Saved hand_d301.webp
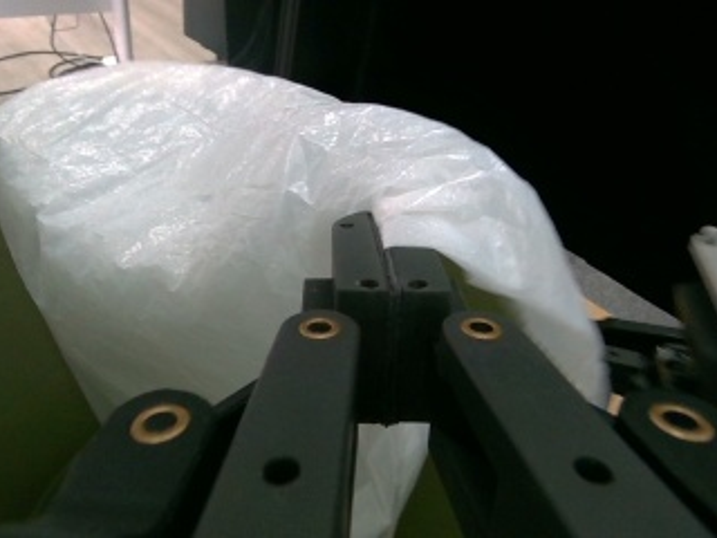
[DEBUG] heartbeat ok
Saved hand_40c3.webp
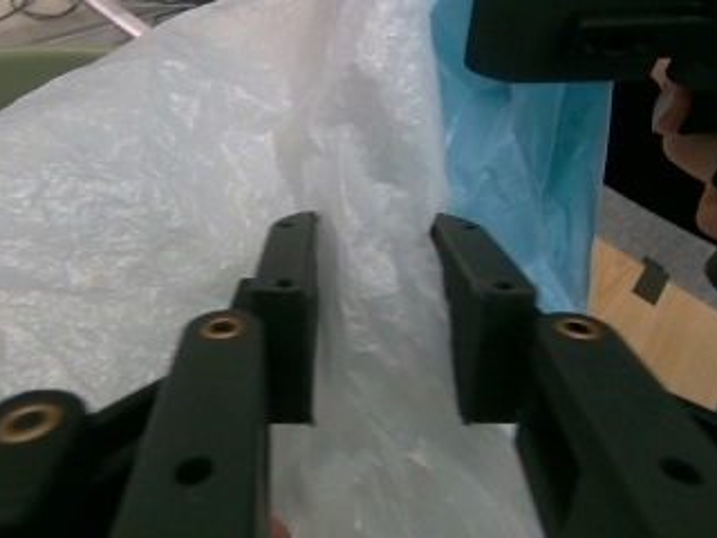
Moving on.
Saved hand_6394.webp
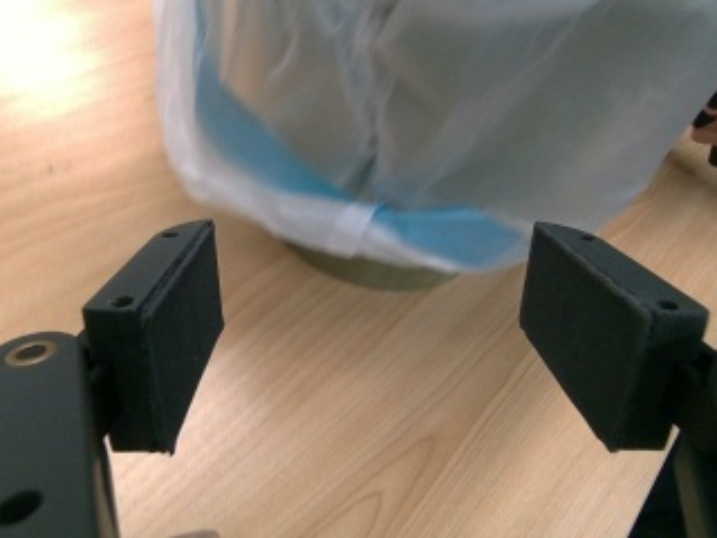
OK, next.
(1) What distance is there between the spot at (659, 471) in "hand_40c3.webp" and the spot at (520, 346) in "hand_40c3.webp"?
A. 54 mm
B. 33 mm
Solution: B
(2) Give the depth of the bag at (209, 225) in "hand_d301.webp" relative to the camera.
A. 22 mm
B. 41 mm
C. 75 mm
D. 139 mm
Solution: D
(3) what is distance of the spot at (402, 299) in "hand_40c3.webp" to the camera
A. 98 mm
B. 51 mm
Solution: A
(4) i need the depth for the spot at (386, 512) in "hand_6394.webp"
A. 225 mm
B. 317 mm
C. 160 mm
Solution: A
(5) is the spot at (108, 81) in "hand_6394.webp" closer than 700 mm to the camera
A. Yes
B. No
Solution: A
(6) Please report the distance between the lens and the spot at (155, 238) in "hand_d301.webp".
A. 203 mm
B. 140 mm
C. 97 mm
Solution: B
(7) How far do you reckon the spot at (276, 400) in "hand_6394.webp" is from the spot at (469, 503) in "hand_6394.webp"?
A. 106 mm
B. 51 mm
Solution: A
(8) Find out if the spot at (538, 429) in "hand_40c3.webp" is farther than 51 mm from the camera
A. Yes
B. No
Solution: A
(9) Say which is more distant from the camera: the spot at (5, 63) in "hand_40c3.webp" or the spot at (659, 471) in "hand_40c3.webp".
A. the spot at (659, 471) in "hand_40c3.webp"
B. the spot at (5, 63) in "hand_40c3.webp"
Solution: B
